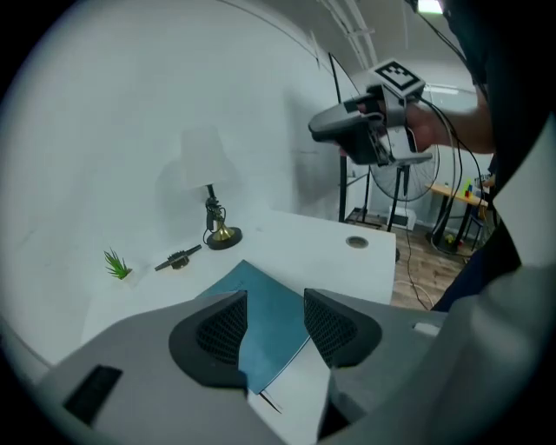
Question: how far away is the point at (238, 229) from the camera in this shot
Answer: about 0.48 m

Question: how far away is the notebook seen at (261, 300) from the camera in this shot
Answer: about 0.21 m

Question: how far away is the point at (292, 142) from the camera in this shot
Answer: about 0.78 m

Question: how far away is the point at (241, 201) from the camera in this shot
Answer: about 0.60 m

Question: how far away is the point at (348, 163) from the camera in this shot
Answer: about 0.71 m

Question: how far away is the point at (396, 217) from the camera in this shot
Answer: about 1.40 m

